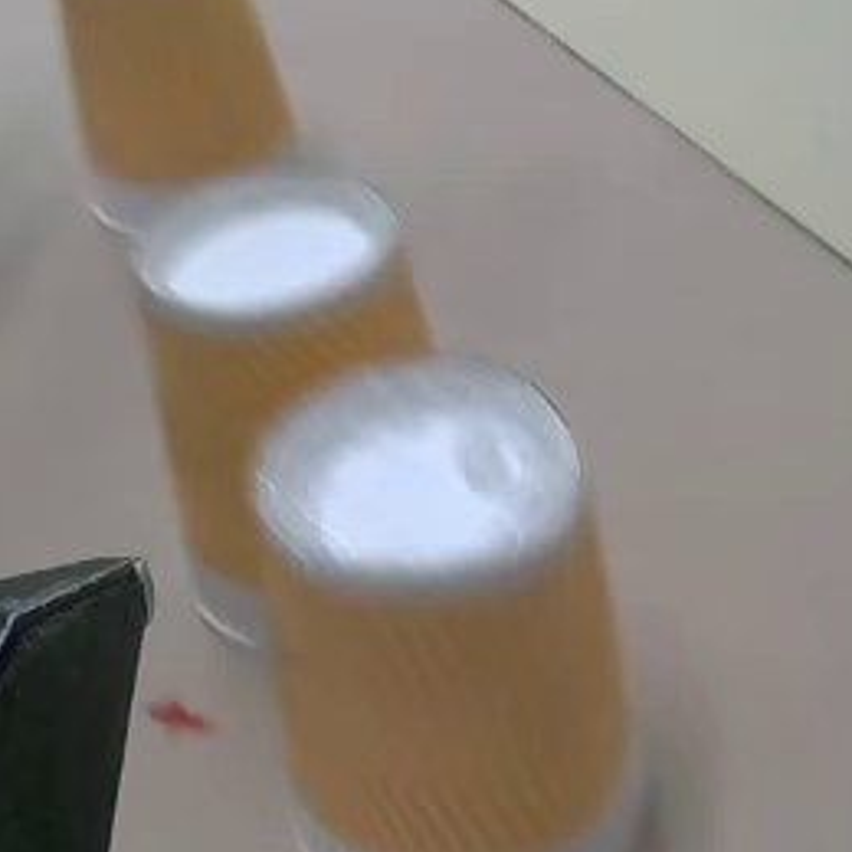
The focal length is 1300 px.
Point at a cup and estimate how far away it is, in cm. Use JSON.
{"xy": [460, 738], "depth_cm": 20.2}
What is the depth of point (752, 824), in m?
0.248
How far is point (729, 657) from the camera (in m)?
0.277
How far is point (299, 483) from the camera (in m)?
0.207
